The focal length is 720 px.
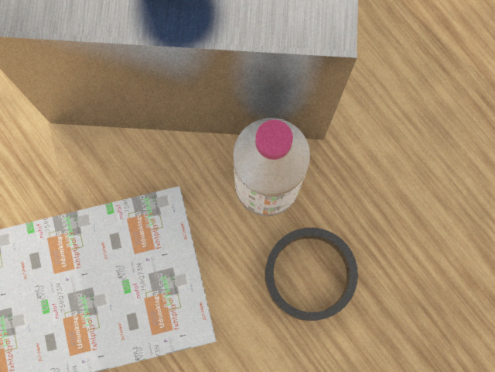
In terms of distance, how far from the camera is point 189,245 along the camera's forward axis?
734 millimetres

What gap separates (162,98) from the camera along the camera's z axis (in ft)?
2.19

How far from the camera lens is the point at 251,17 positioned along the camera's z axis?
55.1cm

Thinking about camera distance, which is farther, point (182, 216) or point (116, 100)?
point (182, 216)

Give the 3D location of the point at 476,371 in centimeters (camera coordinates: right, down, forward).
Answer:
(22.9, 18.5, 72.5)

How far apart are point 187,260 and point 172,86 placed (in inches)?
7.43

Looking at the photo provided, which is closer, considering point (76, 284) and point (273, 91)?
point (273, 91)

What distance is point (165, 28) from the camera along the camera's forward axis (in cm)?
54.9

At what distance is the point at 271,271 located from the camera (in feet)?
2.36

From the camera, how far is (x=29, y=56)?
0.58 m

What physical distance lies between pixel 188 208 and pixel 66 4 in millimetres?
271

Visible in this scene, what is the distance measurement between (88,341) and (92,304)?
3.6 cm

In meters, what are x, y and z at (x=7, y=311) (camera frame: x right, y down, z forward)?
(-0.239, 0.125, 0.720)

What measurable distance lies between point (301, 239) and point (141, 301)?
0.570 feet

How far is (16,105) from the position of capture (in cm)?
77.8

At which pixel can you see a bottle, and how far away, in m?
[270, 166], 0.603 m

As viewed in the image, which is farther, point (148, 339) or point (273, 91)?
point (148, 339)

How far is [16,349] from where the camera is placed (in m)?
0.71
